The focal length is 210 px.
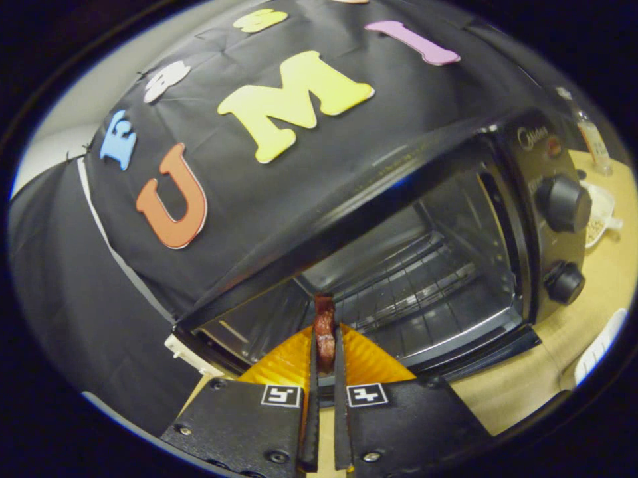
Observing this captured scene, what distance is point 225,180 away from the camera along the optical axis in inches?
19.77

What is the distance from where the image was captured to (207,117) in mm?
464

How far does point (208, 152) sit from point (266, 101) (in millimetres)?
222

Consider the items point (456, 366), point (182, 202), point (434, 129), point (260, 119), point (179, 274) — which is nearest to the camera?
point (456, 366)

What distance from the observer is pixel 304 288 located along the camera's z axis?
347 millimetres

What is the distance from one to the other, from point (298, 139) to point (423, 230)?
36.3cm

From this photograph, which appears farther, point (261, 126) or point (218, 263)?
point (218, 263)

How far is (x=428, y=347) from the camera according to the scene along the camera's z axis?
146 millimetres

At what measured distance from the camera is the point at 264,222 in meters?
0.52

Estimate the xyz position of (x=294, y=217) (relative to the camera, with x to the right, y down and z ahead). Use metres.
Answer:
(-0.057, -0.058, 0.501)

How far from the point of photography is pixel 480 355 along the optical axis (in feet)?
0.36

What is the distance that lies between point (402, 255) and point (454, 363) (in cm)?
20.2

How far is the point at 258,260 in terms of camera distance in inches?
4.43

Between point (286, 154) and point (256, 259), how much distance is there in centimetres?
42.9

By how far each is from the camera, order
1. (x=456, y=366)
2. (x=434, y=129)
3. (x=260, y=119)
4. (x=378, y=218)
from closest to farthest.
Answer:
(x=378, y=218) → (x=456, y=366) → (x=434, y=129) → (x=260, y=119)

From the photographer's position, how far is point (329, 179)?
466 mm

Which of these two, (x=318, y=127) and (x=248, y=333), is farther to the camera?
(x=318, y=127)

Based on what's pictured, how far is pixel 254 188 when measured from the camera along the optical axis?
1.631 ft

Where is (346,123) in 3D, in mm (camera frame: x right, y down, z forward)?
(61, -306, 424)

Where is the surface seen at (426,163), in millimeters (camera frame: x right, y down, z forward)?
(45, -36, 76)

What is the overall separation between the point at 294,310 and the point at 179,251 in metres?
0.51

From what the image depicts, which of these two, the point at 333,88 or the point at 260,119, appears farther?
the point at 260,119

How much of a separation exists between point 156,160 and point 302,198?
55.5 cm
